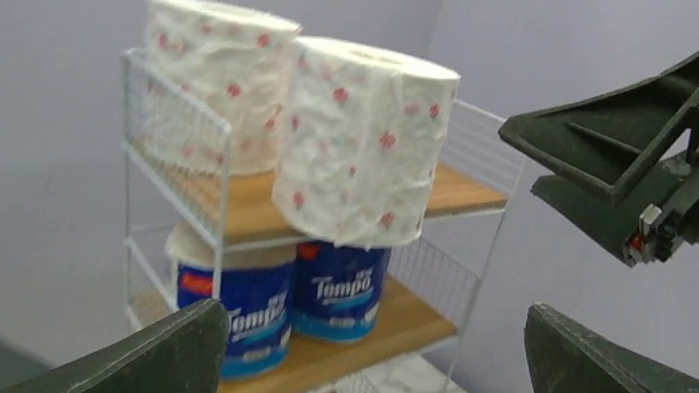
Forward gap along the tool axis between gripper tips and the bare paper towel roll @ (368, 108)? (in inches) -> 7.1
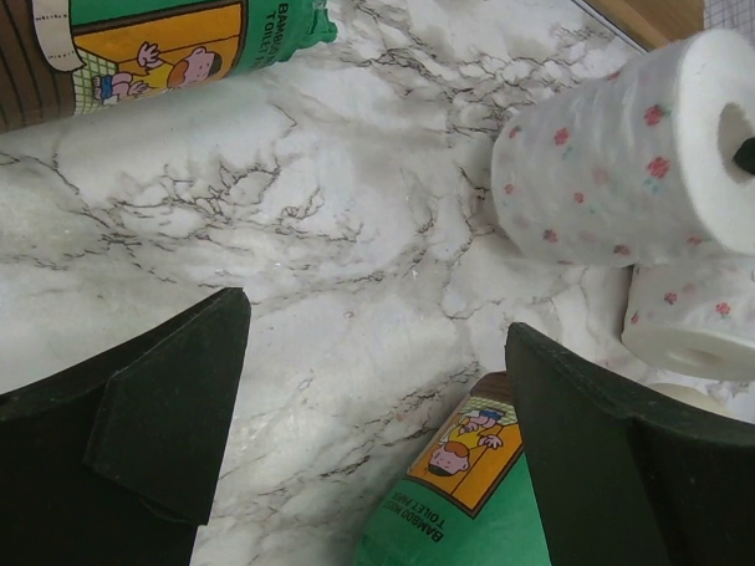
Forward gap along the tool axis between gripper tips and the green roll @ (87, 40)? (in inches) -> 2.2
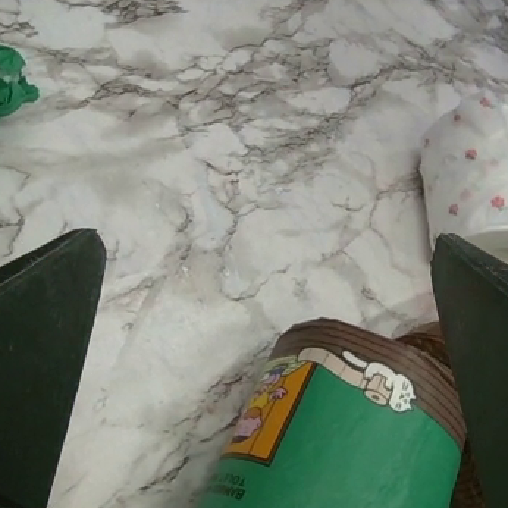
Forward gap along the tool axis between gripper tips and the white roll? (in inches) -> 7.4
